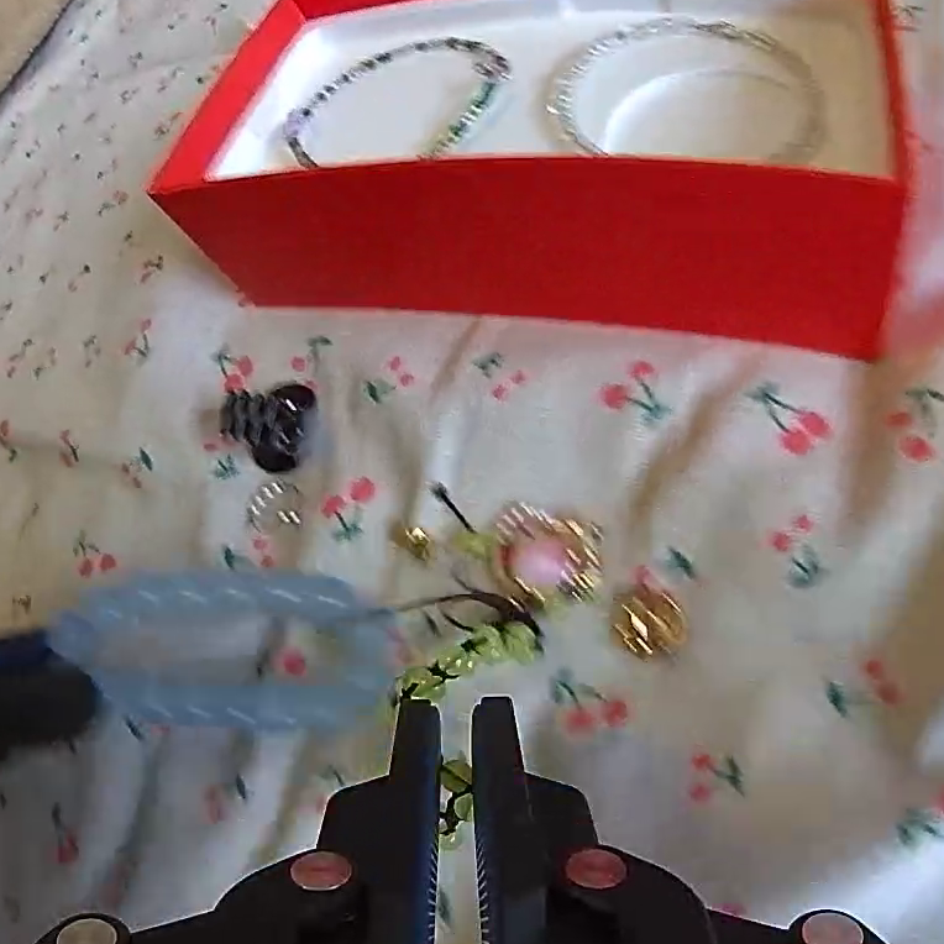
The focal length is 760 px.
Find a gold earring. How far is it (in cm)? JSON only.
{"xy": [650, 623], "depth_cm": 15.2}
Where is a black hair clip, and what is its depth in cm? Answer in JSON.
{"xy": [271, 419], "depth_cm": 19.5}
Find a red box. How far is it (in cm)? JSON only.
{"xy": [555, 252], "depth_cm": 15.3}
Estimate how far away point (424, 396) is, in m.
0.18
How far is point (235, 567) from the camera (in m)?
0.19
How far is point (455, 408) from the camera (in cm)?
18.1
